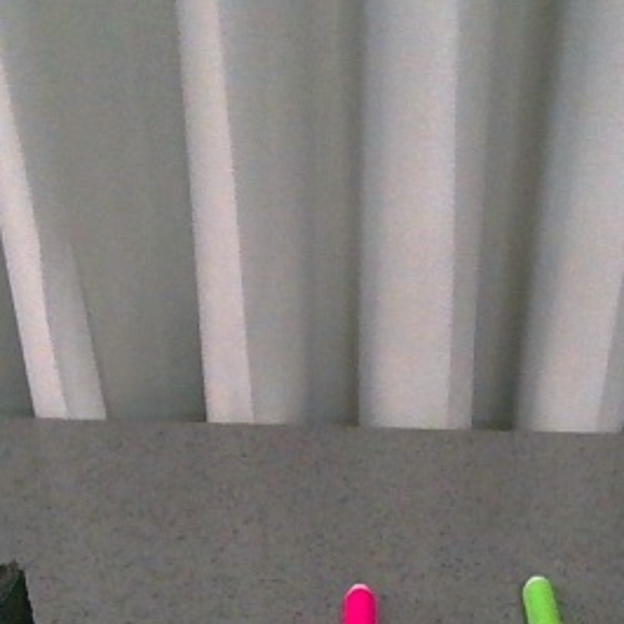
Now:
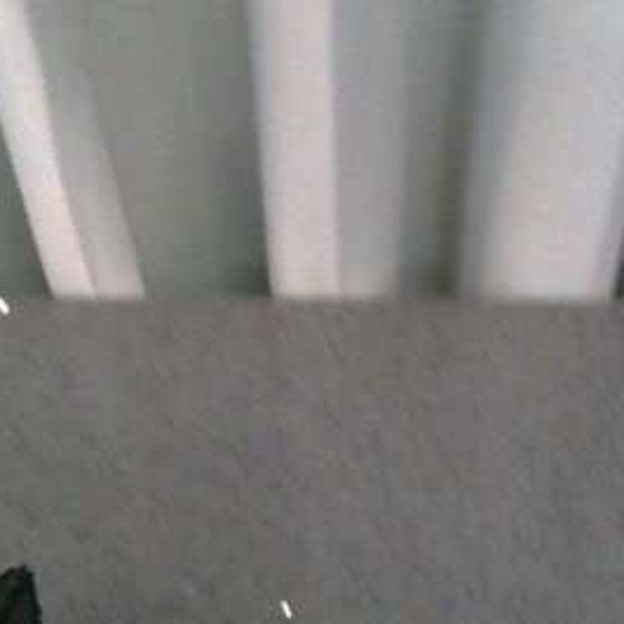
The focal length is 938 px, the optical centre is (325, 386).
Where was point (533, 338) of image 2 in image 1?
[403, 453]
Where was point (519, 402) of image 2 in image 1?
[382, 493]
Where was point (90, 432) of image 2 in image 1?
[47, 503]
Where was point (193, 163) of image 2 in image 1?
[145, 311]
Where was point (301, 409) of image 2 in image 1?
[212, 493]
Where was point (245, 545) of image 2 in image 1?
[151, 576]
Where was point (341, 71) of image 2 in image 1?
[242, 240]
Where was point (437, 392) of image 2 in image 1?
[319, 485]
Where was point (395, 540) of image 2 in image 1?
[266, 576]
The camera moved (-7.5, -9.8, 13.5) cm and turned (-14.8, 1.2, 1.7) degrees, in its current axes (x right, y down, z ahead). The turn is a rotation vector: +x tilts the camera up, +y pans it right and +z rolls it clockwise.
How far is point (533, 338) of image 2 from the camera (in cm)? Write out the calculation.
In image 1: (403, 453)
Lens distortion: small
With the camera's turn undone = (403, 453) rotated by (14.8, -1.2, -1.7) degrees = (383, 207)
Shift in x = 383 − 533 = -150 px
Pixels from centre = 383 − 325 = 58 px
Depth = (focal length × move right − pixels from centre × move ahead) / shift = (938 × (-7.5) − 58 × 13.5) / (-150) = (-7035 − 783) / (-150) = -7818 / (-150) = 52.1 cm
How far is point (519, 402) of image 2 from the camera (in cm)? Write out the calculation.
In image 1: (382, 493)
Lens distortion: small
With the camera's turn undone = (382, 493) rotated by (14.8, -1.2, -1.7) degrees = (362, 248)
Shift in x = 362 − 519 = -157 px
Pixels from centre = 362 − 325 = 37 px
Depth = (focal length × move right − pixels from centre × move ahead) / shift = (938 × (-7.5) − 37 × 13.5) / (-157) = (-7035 − 499.5) / (-157) = -7534.5 / (-157) = 48.0 cm
